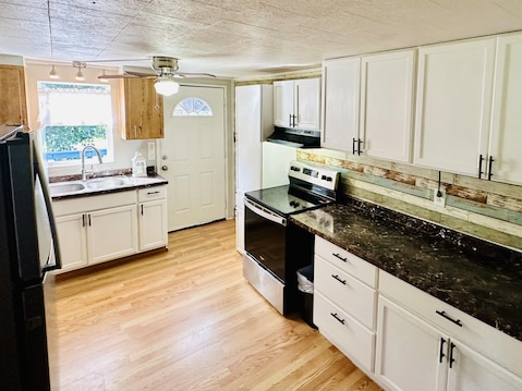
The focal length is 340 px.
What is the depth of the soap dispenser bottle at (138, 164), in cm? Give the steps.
Endpoints: (138, 150), (139, 177)
Physical size ≈ 32.7 cm
Size in pixels = √((139 − 138)² + (177 − 150)²) = 27 px
Depth = focal length × physical size ÷ size in pixels = 340 × 32.7 ÷ 27 = 411.8 cm
